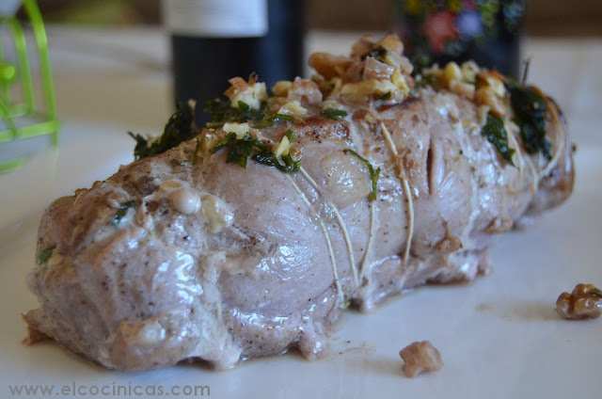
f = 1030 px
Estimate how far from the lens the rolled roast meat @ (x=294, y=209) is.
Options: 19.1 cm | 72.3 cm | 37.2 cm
37.2 cm
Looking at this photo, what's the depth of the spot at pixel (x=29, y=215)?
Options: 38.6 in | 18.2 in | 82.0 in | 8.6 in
18.2 in
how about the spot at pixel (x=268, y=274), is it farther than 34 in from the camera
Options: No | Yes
No
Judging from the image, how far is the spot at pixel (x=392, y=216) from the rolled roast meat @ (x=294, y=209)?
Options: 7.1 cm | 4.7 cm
4.7 cm
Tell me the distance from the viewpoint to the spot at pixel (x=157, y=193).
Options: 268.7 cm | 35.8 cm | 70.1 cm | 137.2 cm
35.8 cm
